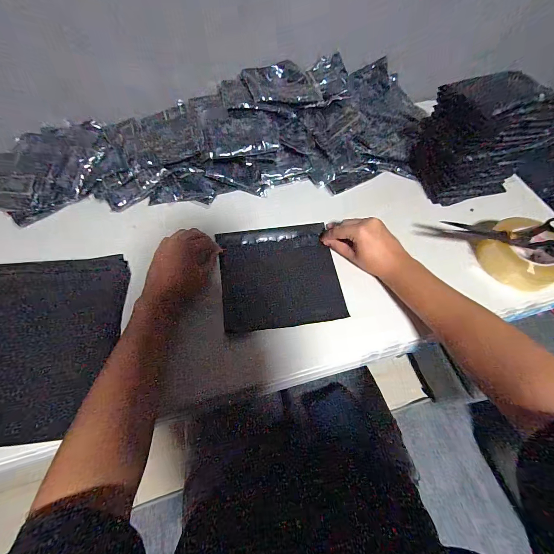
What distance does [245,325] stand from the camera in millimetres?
471

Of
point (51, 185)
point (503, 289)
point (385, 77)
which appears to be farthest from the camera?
point (385, 77)

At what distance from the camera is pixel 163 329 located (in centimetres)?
40.3

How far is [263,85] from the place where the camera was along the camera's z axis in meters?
0.553

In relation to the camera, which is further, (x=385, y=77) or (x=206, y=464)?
(x=385, y=77)

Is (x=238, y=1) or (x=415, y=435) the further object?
(x=415, y=435)

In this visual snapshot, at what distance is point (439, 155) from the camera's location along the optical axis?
561 mm

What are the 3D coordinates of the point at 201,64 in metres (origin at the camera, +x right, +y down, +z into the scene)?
(-0.164, -0.465, 0.621)

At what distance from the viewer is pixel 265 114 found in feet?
1.729

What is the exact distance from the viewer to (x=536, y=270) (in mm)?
459

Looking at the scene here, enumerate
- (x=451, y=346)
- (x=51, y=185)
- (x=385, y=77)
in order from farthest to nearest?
1. (x=385, y=77)
2. (x=51, y=185)
3. (x=451, y=346)

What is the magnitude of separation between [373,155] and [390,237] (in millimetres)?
246

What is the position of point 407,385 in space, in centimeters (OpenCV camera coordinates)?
(49.6, 41.2, 107.7)

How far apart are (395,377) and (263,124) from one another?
1004 millimetres

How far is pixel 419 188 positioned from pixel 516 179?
209 millimetres

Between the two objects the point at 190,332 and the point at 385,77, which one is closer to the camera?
the point at 190,332

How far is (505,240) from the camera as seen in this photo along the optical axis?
470mm

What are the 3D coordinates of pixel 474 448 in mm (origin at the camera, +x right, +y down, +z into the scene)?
(647, 561, 928)

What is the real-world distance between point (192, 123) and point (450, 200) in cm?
53.5

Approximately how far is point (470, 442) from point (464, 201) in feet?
2.740

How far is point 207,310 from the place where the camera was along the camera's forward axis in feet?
1.492

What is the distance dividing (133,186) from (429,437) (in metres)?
1.184

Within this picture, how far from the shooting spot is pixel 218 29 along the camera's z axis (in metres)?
0.585
